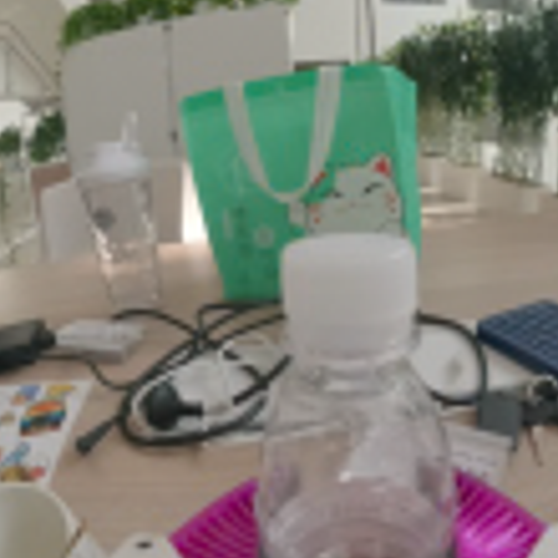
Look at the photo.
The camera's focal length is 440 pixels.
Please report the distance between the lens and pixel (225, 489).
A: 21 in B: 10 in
B: 10 in
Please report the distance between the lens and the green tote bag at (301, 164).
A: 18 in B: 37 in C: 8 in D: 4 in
A: 18 in
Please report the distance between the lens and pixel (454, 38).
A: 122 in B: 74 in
A: 122 in
